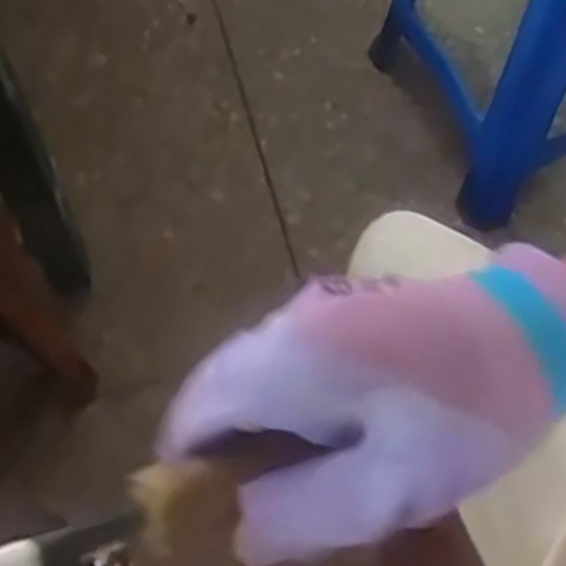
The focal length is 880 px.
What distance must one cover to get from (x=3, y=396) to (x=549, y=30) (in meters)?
0.715

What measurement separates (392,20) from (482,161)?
35.2 cm

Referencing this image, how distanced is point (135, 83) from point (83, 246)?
0.961ft

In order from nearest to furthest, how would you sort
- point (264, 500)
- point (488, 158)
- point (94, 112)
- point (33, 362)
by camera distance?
1. point (264, 500)
2. point (33, 362)
3. point (488, 158)
4. point (94, 112)

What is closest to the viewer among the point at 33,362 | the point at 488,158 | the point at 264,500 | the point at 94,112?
the point at 264,500

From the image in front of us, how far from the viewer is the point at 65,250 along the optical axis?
1.052 metres

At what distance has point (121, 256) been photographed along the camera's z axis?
1.107 meters

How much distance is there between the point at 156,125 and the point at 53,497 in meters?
0.518

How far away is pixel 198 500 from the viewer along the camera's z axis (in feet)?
0.788

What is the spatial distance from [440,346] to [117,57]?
113.5 cm

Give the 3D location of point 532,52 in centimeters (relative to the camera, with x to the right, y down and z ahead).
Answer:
(28.4, -26.1, 97.8)

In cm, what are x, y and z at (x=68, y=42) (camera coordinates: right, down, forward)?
(-31.6, -35.2, 126.8)

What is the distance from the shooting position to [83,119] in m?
1.231

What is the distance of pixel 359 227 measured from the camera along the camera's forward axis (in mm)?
1147

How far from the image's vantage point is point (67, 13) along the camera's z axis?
1274 mm

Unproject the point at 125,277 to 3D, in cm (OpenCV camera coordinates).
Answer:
(-19.6, -0.8, 111.4)

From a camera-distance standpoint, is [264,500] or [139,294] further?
[139,294]

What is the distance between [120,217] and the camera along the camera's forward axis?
1.164 meters

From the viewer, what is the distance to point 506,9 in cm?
125.3

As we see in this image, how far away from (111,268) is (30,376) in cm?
17.7

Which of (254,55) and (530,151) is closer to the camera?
(530,151)

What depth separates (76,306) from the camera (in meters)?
1.102

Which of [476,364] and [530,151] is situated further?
[530,151]
